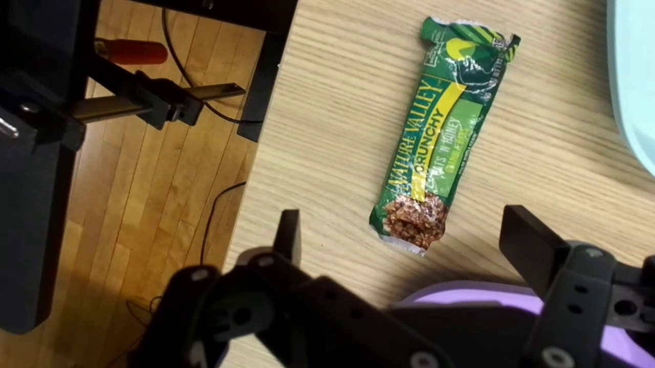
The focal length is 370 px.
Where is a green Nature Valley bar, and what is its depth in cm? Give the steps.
Pixel: (435, 138)
Opposite edges: (388, 241), (475, 23)
Size in the image = √((475 - 388)² + (241 - 23)²) = 235 px
Real size ≈ 13.0 cm
Depth = focal length · real size / size in the image = 370 · 13.0 / 235 = 20.5 cm
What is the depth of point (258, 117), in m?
0.989
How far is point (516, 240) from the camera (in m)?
0.146
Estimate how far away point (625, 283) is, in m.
0.108
